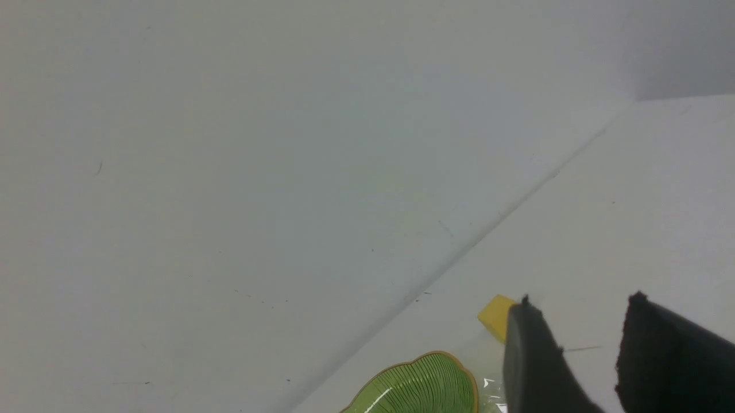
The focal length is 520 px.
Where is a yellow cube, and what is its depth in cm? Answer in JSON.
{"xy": [494, 314], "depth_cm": 53.5}
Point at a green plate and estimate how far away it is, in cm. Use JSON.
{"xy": [427, 385], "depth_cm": 54.5}
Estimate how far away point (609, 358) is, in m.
0.427
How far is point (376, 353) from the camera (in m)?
0.756
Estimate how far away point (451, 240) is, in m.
0.818
